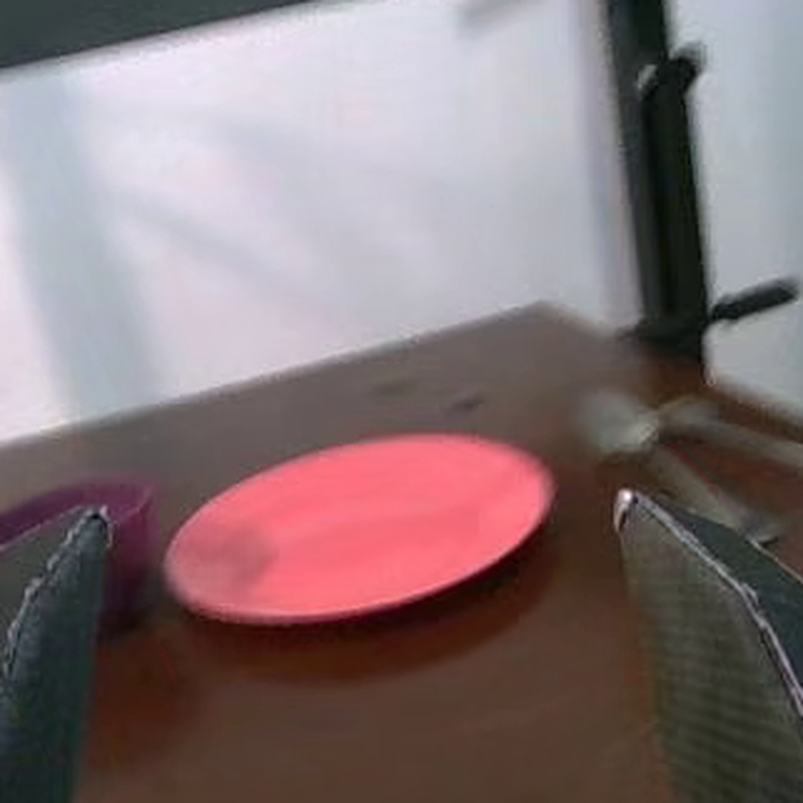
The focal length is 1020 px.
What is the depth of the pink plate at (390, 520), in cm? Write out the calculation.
Physical size ~ 19.9 cm
Opposite edges: (165, 571), (552, 485)
Size in the image = sqrt((552 - 165)**2 + (571 - 485)**2) = 396 px
Depth = focal length * physical size / size in the image = 1020 * 19.9 / 396 = 51.3 cm
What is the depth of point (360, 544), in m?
0.501
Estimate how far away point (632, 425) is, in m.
0.563
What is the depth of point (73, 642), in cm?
9.5
